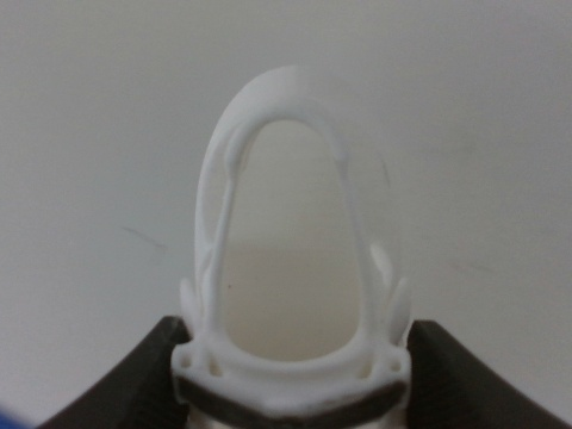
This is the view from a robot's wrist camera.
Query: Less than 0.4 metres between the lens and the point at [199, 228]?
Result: Yes
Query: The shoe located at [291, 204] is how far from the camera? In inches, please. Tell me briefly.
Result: The depth of the shoe located at [291, 204] is 7.4 inches.
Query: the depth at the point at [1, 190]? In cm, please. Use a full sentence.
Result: The camera sees the point at [1, 190] at a depth of 20.1 centimetres.
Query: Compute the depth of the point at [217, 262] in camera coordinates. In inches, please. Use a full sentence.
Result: From the viewpoint of this photo, the point at [217, 262] is 7.1 inches away.
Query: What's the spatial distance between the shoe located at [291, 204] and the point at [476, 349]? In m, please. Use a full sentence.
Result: Measured point to point, the shoe located at [291, 204] and the point at [476, 349] are 0.083 metres apart.
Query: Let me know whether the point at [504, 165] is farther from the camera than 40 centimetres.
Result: No
